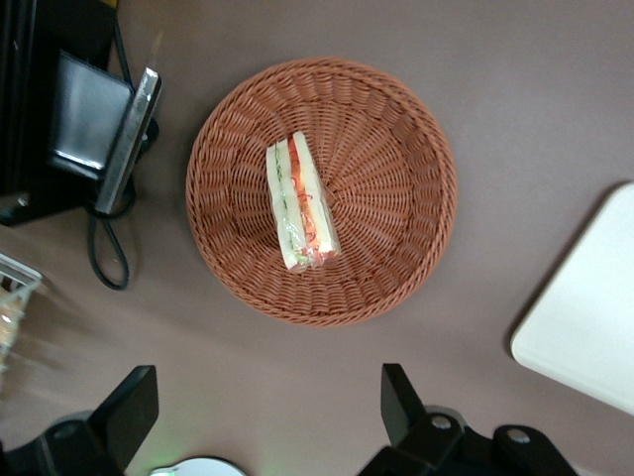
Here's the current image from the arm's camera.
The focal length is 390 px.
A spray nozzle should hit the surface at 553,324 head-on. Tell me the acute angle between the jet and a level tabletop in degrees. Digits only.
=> 89
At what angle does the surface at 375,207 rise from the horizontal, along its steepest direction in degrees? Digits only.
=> 6
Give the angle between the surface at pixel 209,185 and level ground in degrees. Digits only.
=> 61
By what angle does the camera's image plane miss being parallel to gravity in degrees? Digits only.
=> 74
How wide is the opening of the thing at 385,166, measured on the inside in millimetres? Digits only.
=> 273
